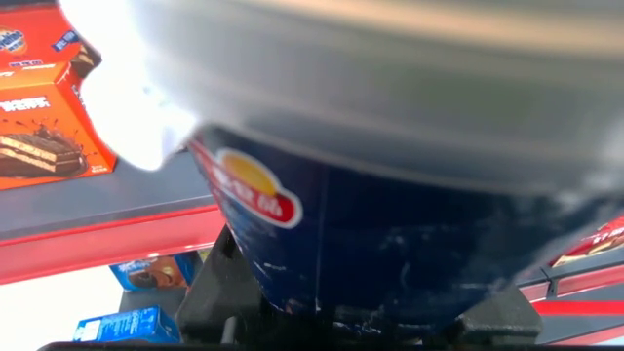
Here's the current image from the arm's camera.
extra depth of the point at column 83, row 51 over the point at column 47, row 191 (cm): 8.3
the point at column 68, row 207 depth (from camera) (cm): 27.2
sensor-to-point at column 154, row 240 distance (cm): 27.2
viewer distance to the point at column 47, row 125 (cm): 25.5
